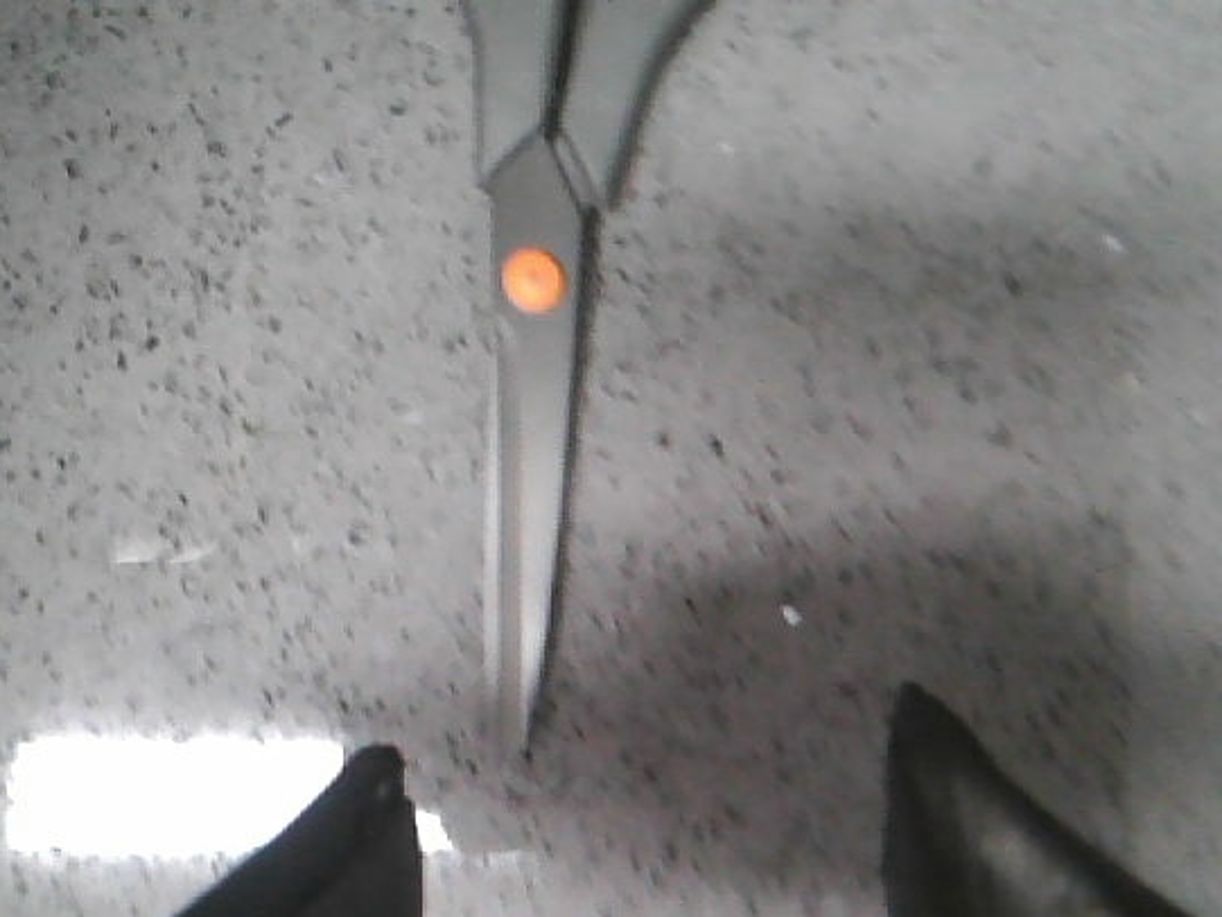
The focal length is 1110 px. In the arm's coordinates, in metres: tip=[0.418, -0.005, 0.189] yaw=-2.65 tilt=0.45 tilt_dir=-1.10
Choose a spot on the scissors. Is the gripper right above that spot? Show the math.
Scissors: pixel (565, 68)
Spot straight below the gripper: (658, 740)
Error right in the image: about -0.013 m
Error up in the image: about 0.114 m
Image right, in the arm's axes = (cos(yaw), sin(yaw)) = (cos(-2.65), sin(-2.65)) = (-0.882, -0.472)
Image up, in the arm's axes = (-sin(yaw), cos(yaw)) = (0.472, -0.882)
Move = error right * image right + error up * image up = -0.013 * (-0.882, -0.472) + 0.114 * (0.472, -0.882) = (0.065, -0.094) m
New position = tip + move = (0.418, -0.005) + (0.065, -0.094) = (0.483, -0.099) m
Distance to move = sqrt(0.065^2 + (-0.094)^2) = 0.114 m
Lined up (within 0.02 m)? 0.114 >= 0.02, so no
